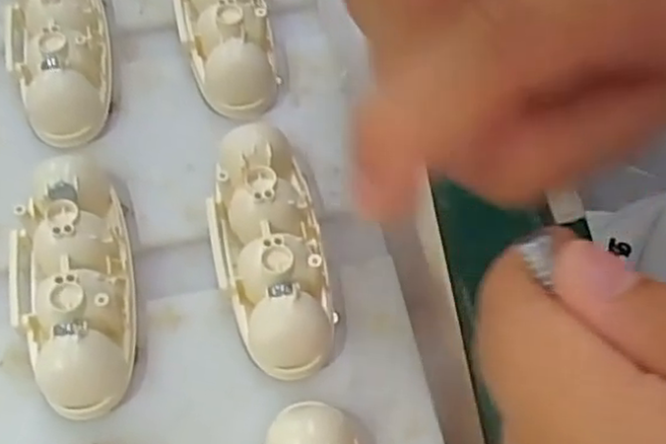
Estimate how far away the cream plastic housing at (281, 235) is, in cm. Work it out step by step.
Endpoints: (241, 126), (296, 380)
Actual size ≈ 6.0 cm
Size in pixels = √((296 - 241)² + (380 - 126)²) = 260 px
Focal length ≈ 700 px
Depth = focal length × actual size / size in pixels = 700 × 6.0 / 260 = 16.2 cm
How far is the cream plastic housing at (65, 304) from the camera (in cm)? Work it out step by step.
Endpoints: (65, 155), (78, 421)
Actual size ≈ 6.1 cm
Size in pixels = √((78 - 65)² + (421 - 155)²) = 266 px
Depth = focal length × actual size / size in pixels = 700 × 6.1 / 266 = 16.1 cm
